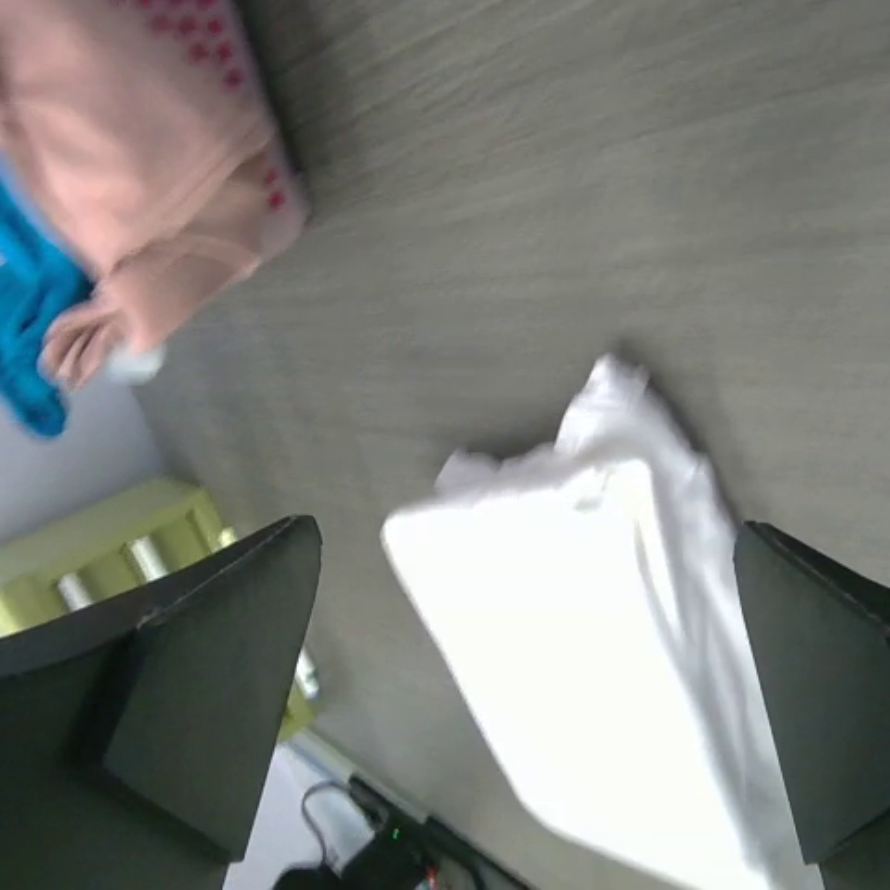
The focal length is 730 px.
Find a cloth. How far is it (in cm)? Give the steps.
Position in the image: (136, 152)
Endpoints: (27, 186), (260, 102)
Apparent size = sqrt((260 - 27)**2 + (186 - 102)**2) = 248 px
Actual size ~ 8.4 cm
Depth = focal length * actual size / apparent size = 730 * 8.4 / 248 = 24.7 cm
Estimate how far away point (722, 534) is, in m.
0.261
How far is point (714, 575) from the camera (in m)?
0.260
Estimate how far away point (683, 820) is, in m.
0.279
